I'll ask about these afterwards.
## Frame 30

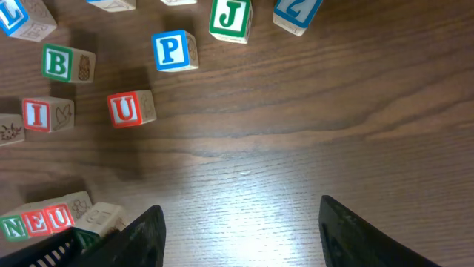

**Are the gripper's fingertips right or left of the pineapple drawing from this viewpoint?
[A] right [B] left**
A

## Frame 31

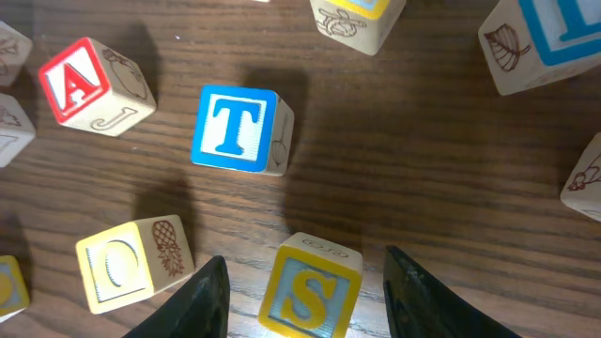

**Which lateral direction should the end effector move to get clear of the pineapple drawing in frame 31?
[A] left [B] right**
B

